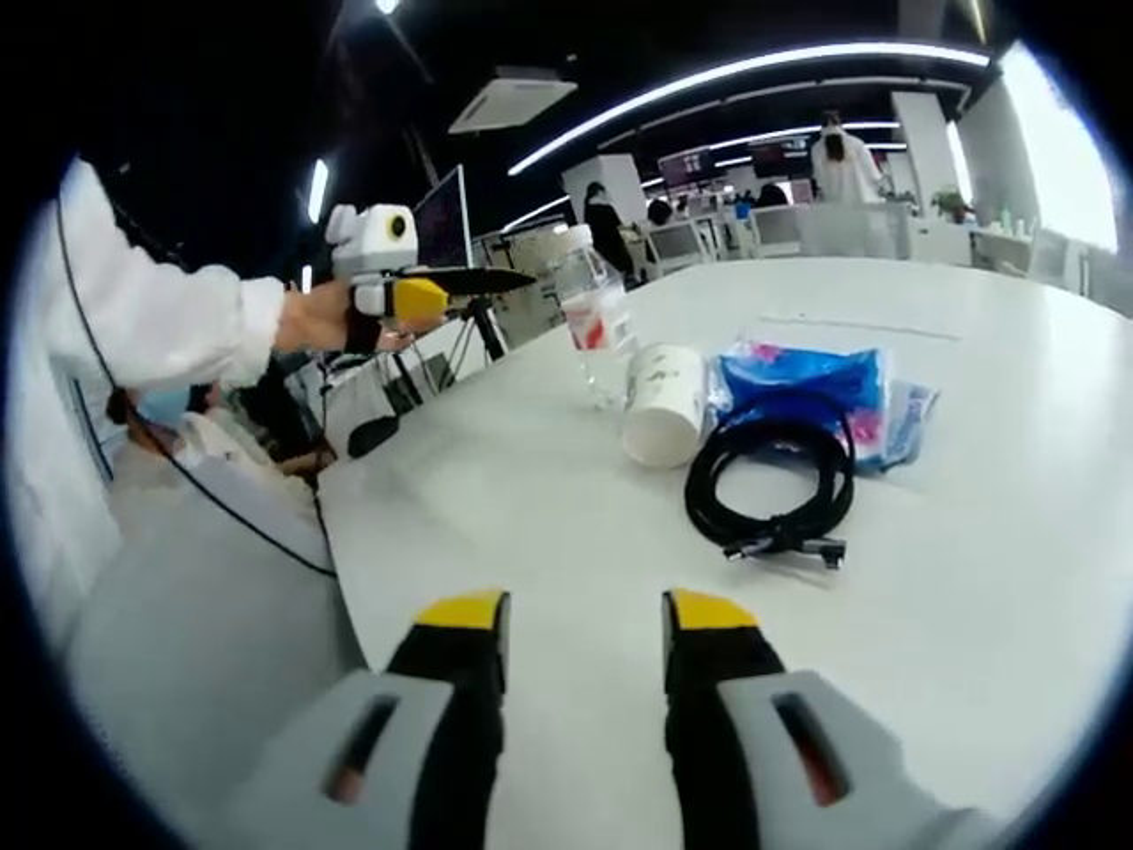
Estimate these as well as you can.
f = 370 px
Prompt: Check whether the cup measures more than 5 inches from side to side. True or false?
Response: false

Prompt: Seen from the camera, which is farther off, the bottle or the cup?
Response: the bottle

Prompt: Taking depth into account, what's the distance between the bottle located at (593, 319) and the cup located at (664, 404) (inches)?
Response: approximately 4.9 inches

